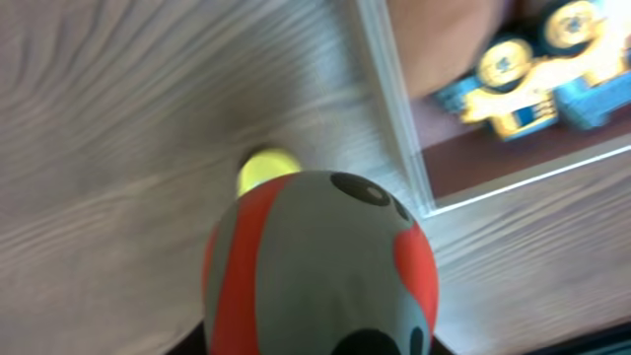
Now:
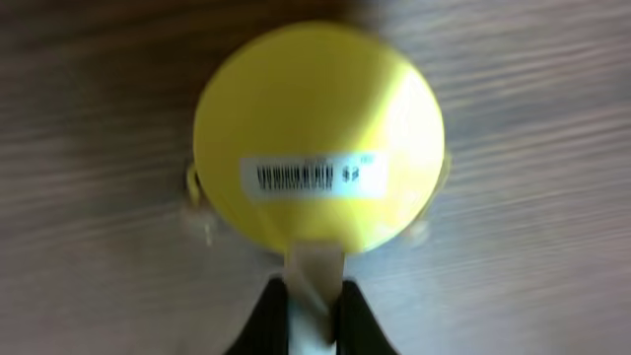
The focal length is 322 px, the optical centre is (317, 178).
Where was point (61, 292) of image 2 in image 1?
[186, 277]
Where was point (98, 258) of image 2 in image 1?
[201, 259]
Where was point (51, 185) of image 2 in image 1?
[190, 229]
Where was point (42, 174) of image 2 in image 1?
[188, 225]
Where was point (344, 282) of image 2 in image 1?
on the gripper
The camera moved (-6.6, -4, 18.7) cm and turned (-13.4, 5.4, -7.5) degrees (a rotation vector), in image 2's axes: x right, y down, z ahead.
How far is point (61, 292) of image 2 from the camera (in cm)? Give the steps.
In image 1: (186, 277)
Lens distortion: small
Corrected for the turn = (186, 277) rotated by (13.4, -5.4, 7.5) degrees = (148, 182)
Shift in y = 182 − 292 = -110 px
Pixels from centre = 182 − 178 = 4 px
Depth = (focal length × move down − pixels from centre × move ahead) / shift = (322 × (-4) − 4 × 18.7) / (-110) = (-1288 − 74.8) / (-110) = -1362.8 / (-110) = 12.4 cm
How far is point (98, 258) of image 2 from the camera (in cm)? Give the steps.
In image 1: (201, 259)
Lens distortion: small
Corrected for the turn = (201, 259) rotated by (13.4, -5.4, 7.5) degrees = (164, 166)
Shift in y = 166 − 258 = -92 px
Pixels from centre = 166 − 178 = -12 px
Depth = (focal length × move down − pixels from centre × move ahead) / shift = (322 × (-4) − (-12) × 18.7) / (-92) = (-1288 − (-224.4)) / (-92) = -1063.6 / (-92) = 11.6 cm
